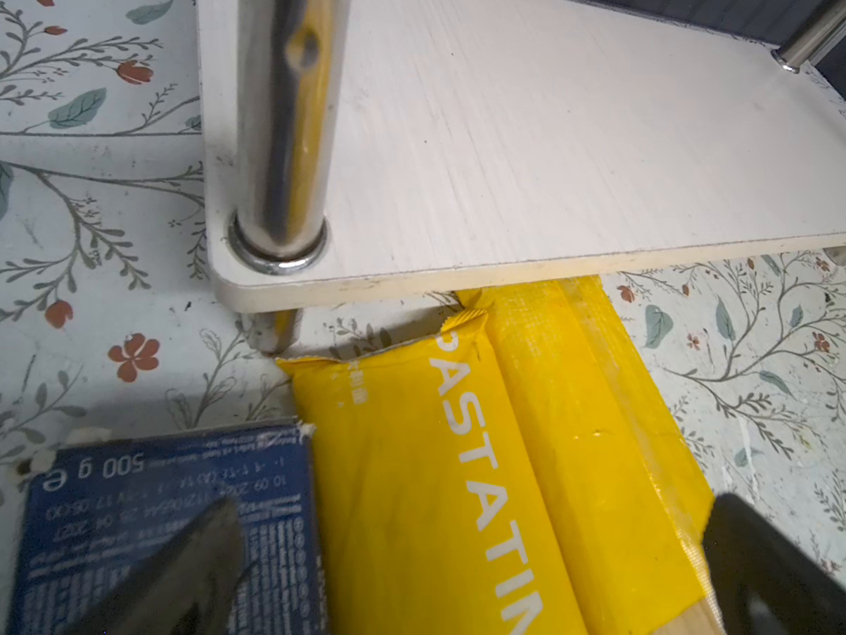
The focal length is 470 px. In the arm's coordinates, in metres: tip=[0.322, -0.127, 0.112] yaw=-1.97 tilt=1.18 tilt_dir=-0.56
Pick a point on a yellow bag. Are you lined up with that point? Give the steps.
Yellow bag: pixel (442, 560)
Spot straight below the gripper: (392, 570)
Offset right in the image: about 0.016 m
Offset up in the image: about 0.003 m
Image right, in the arm's axes = (cos(yaw), sin(yaw)) = (cos(-1.97), sin(-1.97)) = (-0.389, -0.921)
Image up, in the arm's axes = (-sin(yaw), cos(yaw)) = (0.921, -0.389)
Move = offset right * image right + offset up * image up = 0.016 * (-0.389, -0.921) + 0.003 * (0.921, -0.389) = (-0.003, -0.016) m
Goal = tip + move = (0.322, -0.127) + (-0.003, -0.016) = (0.319, -0.143) m
Length of the move = sqrt((-0.003)^2 + (-0.016)^2) = 0.016 m
Lined up (within 0.02 m)? 0.016 < 0.02, so yes
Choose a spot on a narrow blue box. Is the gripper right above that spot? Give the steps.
Narrow blue box: pixel (114, 495)
Spot straight below the gripper: (392, 570)
Offset right in the image: about -0.080 m
Offset up in the image: about 0.012 m
Image right, in the arm's axes = (cos(yaw), sin(yaw)) = (cos(-1.97), sin(-1.97)) = (-0.389, -0.921)
Image up, in the arm's axes = (-sin(yaw), cos(yaw)) = (0.921, -0.389)
Move = offset right * image right + offset up * image up = -0.080 * (-0.389, -0.921) + 0.012 * (0.921, -0.389) = (0.042, 0.069) m
Goal = tip + move = (0.322, -0.127) + (0.042, 0.069) = (0.364, -0.058) m
Length of the move = sqrt(0.042^2 + 0.069^2) = 0.081 m
Lined up (within 0.02 m)? 0.081 >= 0.02, so no
